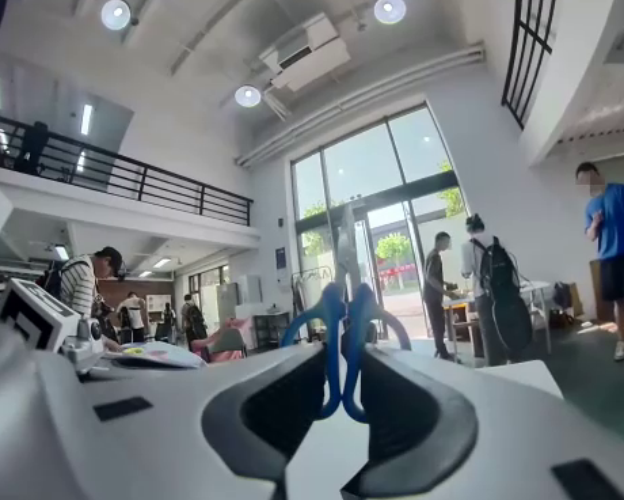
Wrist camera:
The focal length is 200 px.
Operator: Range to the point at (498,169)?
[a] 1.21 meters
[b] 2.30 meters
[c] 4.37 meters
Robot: [b]
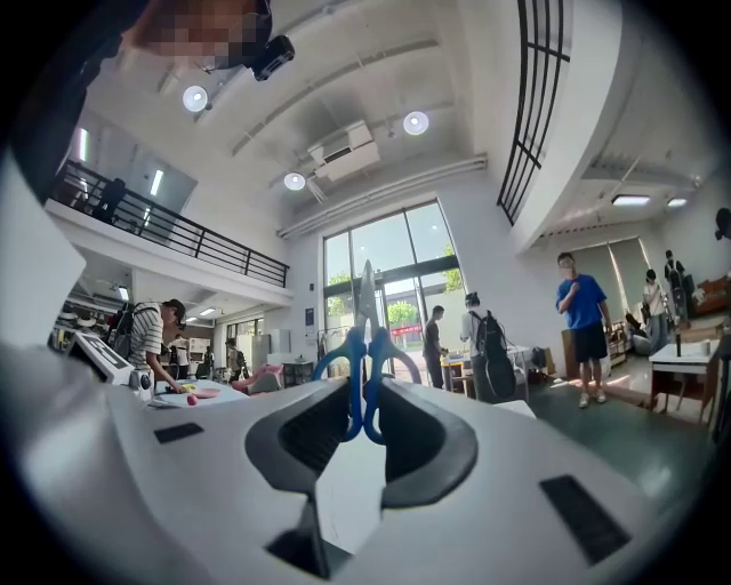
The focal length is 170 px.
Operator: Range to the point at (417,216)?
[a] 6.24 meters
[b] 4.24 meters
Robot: [b]
